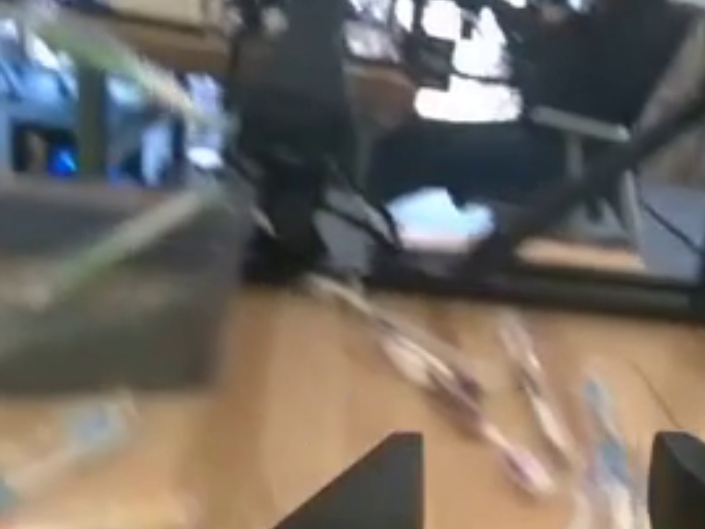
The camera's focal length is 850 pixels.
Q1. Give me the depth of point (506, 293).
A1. 681 mm from the camera.

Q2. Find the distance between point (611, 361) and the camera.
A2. 605 mm or so.

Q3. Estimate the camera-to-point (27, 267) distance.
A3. Close to 562 mm.

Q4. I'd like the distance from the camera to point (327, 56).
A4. It's 622 mm away.

